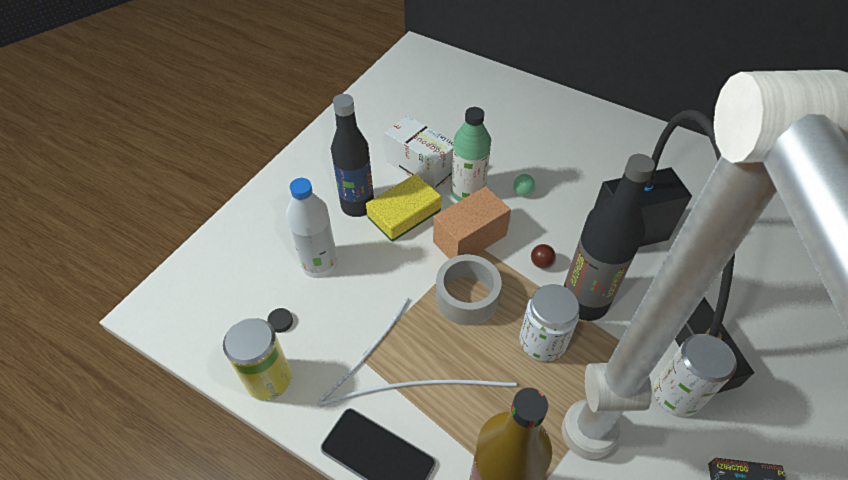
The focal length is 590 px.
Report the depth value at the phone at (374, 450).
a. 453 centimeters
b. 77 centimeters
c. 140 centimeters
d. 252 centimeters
b
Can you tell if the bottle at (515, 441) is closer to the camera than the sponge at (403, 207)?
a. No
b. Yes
b
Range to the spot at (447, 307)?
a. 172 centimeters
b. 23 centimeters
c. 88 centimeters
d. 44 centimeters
c
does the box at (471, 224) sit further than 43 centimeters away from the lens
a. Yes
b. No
a
